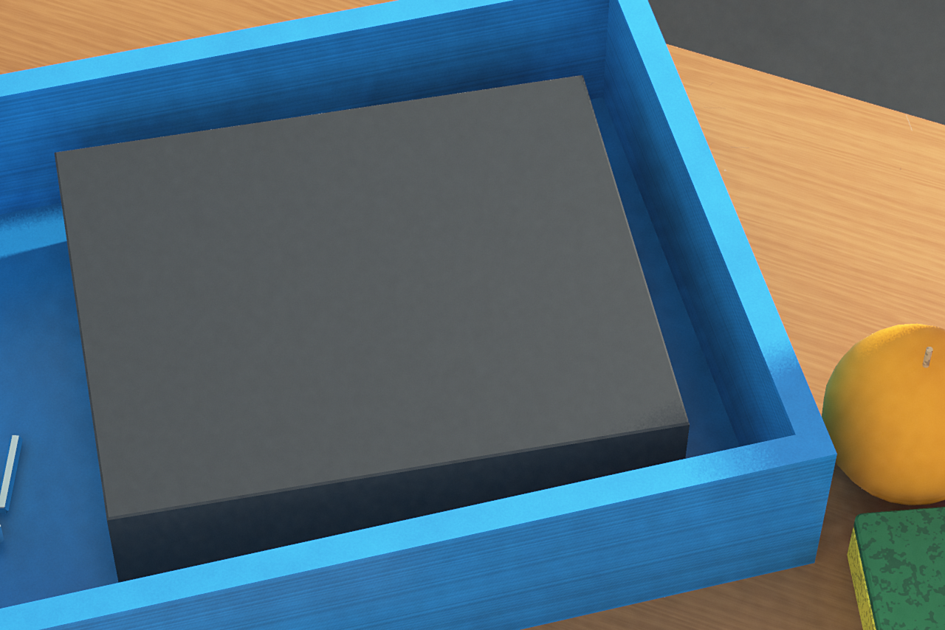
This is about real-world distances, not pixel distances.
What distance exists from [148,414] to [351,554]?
4.17 inches

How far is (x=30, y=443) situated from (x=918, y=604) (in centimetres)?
35.2

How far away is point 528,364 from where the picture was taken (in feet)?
3.345

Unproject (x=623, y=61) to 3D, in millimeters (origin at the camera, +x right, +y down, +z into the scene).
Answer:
(63, -106, 1127)

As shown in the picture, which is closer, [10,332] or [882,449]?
[882,449]

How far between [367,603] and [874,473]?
201 mm

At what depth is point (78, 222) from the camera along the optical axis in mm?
1060

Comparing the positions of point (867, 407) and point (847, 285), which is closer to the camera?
point (867, 407)

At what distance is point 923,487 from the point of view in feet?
3.341

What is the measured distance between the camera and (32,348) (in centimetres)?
109.4

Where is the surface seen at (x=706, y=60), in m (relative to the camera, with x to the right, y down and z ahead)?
(0.104, -0.113, 1.196)

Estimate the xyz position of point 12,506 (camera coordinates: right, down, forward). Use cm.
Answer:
(-17.9, 7.5, 104.8)

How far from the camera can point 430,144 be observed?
108.5cm

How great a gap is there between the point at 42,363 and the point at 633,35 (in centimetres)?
27.5

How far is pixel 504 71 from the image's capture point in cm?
114.8

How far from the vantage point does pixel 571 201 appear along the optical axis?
106.8cm

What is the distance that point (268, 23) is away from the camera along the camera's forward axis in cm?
120.7

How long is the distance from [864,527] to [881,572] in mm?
20

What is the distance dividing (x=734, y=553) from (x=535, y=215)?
0.157 metres

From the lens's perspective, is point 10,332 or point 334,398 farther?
point 10,332

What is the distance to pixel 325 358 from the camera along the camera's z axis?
40.18 inches
